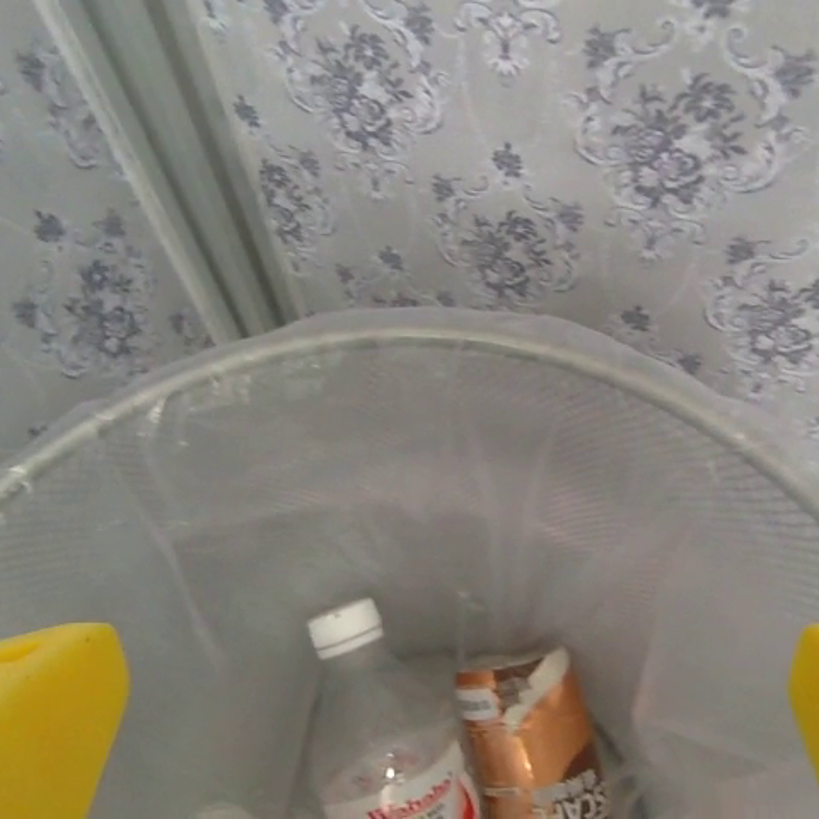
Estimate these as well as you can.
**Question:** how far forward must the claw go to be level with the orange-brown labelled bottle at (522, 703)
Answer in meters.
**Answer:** Around 0.148 m

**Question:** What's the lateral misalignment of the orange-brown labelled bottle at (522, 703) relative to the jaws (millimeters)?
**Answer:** Right 32 mm

